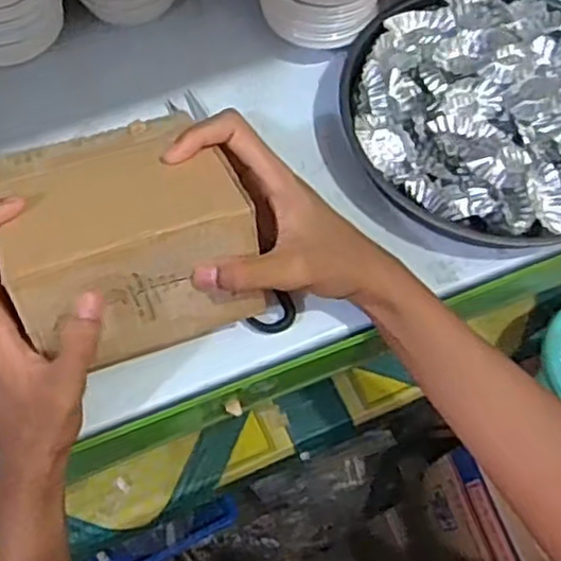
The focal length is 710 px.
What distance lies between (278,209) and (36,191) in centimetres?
13.4

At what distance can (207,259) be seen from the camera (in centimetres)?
37.9

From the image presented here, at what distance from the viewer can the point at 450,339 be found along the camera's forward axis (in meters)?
0.422

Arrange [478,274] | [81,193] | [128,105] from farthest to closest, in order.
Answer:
[128,105]
[478,274]
[81,193]

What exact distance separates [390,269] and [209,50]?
253mm

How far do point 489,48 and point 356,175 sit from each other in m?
0.130

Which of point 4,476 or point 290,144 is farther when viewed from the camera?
point 290,144

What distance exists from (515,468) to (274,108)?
30.0cm

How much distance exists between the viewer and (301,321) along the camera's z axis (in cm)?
46.7

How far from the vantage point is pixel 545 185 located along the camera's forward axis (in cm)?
48.0

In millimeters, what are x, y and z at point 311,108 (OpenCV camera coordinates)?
(22, -130, 533)

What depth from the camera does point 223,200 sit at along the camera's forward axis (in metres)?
0.370

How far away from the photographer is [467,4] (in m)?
0.527

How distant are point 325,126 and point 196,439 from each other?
262 mm

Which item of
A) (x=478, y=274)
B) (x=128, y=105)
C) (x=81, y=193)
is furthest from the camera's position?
(x=128, y=105)

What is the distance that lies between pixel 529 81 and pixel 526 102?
2.1 cm

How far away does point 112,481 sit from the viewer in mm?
545

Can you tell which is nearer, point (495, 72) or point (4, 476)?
point (4, 476)

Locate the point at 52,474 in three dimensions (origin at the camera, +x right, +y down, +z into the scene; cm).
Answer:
(-12.6, 10.6, 38.4)

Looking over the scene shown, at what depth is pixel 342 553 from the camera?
140.3cm

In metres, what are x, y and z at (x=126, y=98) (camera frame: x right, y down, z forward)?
(-0.122, -0.144, 0.547)

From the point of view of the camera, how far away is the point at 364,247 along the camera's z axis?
429 millimetres
